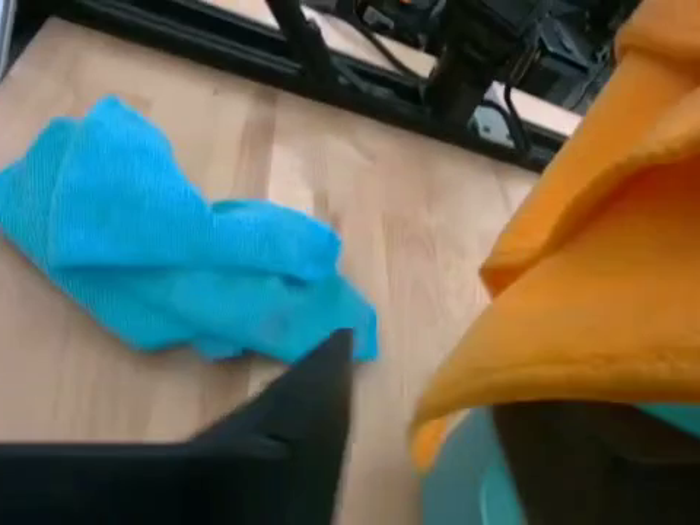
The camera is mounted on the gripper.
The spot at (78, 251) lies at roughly 23.0 cm from the camera.
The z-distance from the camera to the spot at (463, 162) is 47.7 cm.
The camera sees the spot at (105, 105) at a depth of 26.4 cm.
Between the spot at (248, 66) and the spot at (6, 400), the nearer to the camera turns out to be the spot at (6, 400).
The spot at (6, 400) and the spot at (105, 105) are 15.5 cm apart.
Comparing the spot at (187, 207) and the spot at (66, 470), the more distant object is the spot at (187, 207).
